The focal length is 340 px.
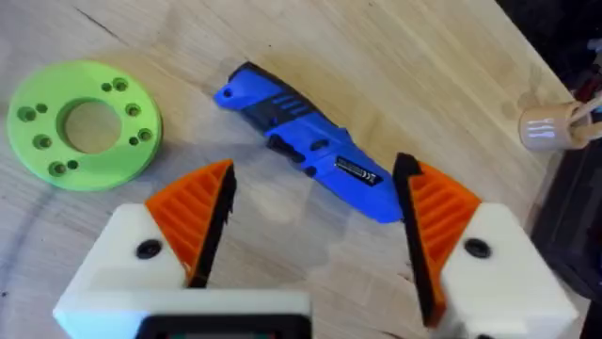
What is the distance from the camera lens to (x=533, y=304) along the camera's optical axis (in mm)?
96

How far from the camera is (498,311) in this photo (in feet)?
0.311

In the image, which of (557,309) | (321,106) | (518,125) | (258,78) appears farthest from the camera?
(518,125)

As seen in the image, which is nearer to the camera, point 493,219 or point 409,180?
point 493,219

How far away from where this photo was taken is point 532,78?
48.6cm

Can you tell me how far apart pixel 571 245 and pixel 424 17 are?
324mm

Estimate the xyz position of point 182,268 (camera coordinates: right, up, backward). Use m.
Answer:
(-0.039, -0.033, -0.108)

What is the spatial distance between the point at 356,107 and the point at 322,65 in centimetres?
5.6

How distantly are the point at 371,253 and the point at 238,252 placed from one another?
0.139 m

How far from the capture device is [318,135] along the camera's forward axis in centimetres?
28.9

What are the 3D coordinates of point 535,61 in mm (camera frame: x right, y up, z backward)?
(330, 148, -492)

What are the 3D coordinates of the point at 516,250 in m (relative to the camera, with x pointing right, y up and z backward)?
(0.070, -0.028, -0.114)

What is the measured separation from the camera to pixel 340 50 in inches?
13.71

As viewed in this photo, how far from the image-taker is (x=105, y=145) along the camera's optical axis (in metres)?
0.251

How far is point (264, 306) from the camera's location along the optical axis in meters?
0.093

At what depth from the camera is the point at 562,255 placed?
422 mm

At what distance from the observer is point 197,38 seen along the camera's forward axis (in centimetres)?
28.8

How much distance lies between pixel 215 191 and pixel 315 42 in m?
0.232

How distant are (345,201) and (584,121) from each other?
0.349 m

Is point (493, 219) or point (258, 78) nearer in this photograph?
point (493, 219)

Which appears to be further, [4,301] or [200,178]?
[4,301]

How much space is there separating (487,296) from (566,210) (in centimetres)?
44.4

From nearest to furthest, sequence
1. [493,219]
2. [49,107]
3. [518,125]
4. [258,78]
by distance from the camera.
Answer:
[493,219], [49,107], [258,78], [518,125]
